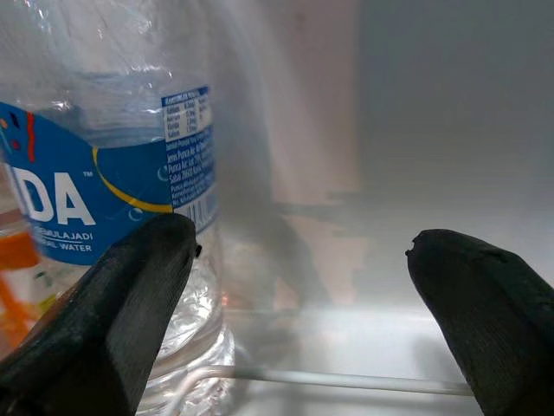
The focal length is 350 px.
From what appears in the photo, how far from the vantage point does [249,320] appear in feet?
0.659

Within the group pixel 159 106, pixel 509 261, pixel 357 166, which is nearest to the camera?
pixel 509 261

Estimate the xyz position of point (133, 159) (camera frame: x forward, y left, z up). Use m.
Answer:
(0.098, 0.040, 0.012)

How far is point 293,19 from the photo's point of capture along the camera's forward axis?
14.3cm

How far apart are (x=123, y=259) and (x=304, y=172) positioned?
0.385 ft

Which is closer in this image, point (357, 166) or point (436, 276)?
point (436, 276)

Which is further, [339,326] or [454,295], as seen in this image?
[339,326]

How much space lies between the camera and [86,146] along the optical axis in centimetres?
9.1

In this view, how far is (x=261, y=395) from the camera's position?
165 mm

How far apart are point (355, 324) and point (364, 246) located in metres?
0.045

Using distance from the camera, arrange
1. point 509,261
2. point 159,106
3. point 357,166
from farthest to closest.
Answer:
point 357,166 → point 159,106 → point 509,261

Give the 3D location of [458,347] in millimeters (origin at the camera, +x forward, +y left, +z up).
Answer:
(81, -42, -33)

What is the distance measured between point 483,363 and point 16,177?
0.124 m

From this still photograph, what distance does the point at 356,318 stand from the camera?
197 millimetres

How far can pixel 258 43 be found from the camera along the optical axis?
0.149 metres

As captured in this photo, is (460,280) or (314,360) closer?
(460,280)

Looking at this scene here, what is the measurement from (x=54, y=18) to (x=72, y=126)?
0.027 m

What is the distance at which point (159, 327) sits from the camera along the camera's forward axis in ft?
0.258

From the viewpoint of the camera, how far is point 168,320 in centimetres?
8.4

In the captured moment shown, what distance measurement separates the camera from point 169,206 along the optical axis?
10.9 centimetres

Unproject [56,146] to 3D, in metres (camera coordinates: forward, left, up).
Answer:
(0.090, 0.057, 0.015)

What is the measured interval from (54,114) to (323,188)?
120mm
